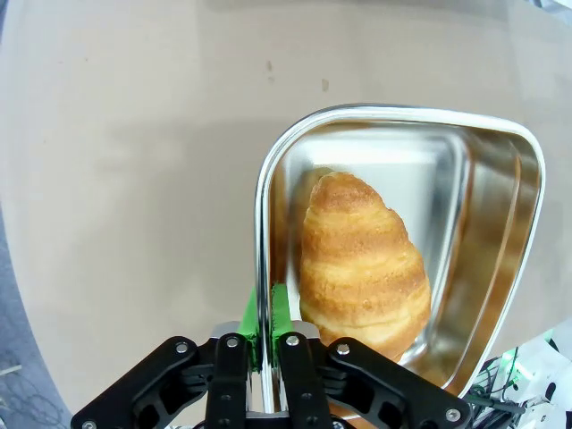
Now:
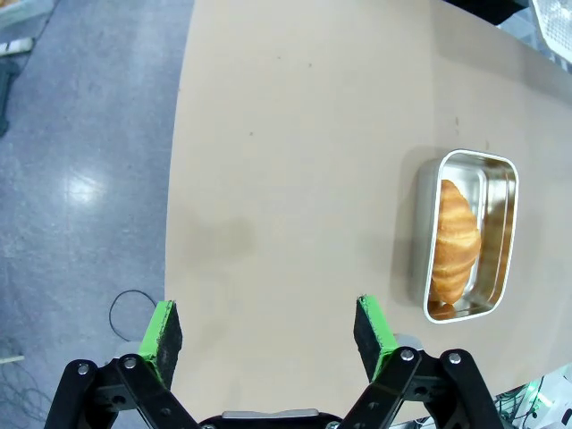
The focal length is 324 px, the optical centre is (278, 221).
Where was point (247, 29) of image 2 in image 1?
[34, 49]
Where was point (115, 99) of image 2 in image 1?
hidden
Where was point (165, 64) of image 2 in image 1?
hidden
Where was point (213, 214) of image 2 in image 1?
[31, 225]
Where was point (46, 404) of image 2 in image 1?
[50, 407]
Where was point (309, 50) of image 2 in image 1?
[84, 47]
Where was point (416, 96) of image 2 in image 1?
[204, 54]
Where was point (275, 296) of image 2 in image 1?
[97, 293]
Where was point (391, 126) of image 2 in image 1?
[174, 97]
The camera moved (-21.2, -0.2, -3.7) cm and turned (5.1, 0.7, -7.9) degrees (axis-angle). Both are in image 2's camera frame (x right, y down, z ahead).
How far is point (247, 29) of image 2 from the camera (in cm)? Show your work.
Same point in image 1: (34, 49)
Lens distortion: too large to triangulate
Depth by eye ≈ 29.8 cm
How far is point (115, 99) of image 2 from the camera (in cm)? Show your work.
Same point in image 1: hidden, so can't triangulate
Depth by eye ≈ 109.2 cm
